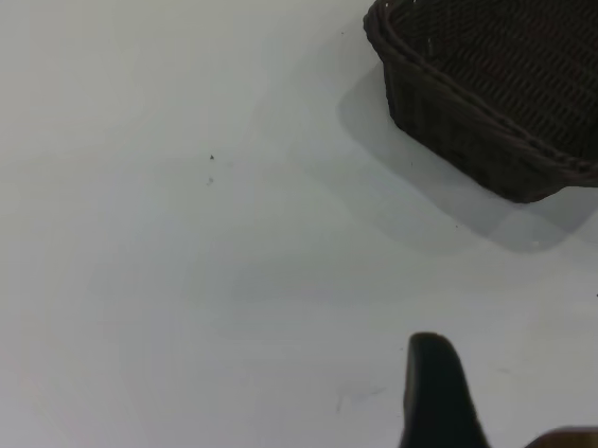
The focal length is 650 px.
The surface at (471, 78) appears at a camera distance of 52.2 centimeters.
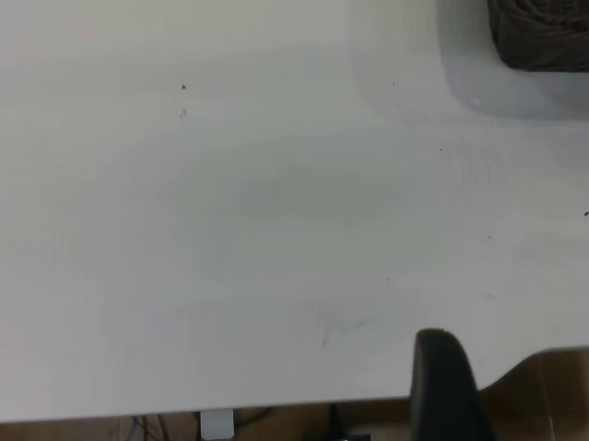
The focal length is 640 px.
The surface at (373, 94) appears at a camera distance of 47.0 centimeters.
